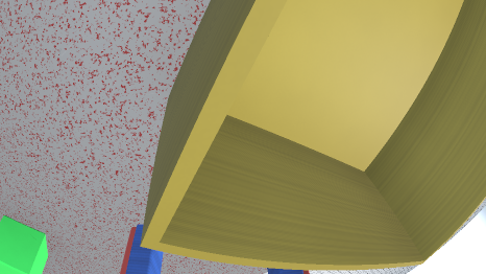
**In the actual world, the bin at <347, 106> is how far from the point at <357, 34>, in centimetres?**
Just about 3.8 centimetres.

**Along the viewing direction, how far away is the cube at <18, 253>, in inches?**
Looks like 4.5 inches.

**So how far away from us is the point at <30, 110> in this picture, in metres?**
0.094 metres, roughly.

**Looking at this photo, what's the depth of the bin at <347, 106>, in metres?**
Approximately 0.123 metres.

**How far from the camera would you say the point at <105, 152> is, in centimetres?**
Looks like 11.6 centimetres.

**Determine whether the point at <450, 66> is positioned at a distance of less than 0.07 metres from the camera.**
Nope

